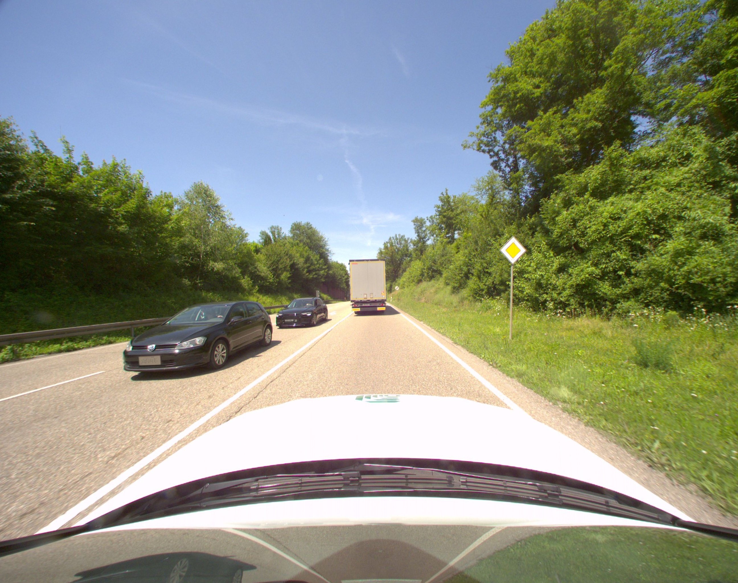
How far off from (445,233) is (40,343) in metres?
38.1

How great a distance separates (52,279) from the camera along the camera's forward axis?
12.9 metres

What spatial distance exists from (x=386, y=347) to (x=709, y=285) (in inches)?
300

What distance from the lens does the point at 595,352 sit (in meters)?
5.83

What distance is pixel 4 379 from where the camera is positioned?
5723 mm

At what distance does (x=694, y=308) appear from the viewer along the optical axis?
23.2ft

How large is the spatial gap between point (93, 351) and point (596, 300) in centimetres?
1691

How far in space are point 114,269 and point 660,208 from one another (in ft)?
82.8

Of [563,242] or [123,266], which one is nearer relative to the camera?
[563,242]

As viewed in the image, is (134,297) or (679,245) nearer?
(679,245)

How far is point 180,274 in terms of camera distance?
72.9 feet

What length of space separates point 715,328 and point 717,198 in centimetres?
469

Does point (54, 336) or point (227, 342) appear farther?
point (54, 336)

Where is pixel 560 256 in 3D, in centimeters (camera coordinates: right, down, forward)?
(785, -141, 1165)

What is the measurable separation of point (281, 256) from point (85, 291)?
26.4 meters

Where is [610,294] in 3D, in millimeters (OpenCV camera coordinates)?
(7594, 134, 8870)

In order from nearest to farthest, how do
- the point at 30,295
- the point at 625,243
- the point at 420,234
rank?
1. the point at 625,243
2. the point at 30,295
3. the point at 420,234

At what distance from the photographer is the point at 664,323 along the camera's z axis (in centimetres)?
725

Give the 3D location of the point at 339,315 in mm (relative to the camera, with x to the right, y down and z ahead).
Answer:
(-2551, 1883, 20470)

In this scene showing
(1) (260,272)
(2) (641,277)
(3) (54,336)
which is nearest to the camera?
(2) (641,277)

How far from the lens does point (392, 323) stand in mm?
13852

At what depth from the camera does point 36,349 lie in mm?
9201

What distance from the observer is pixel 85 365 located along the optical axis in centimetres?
691
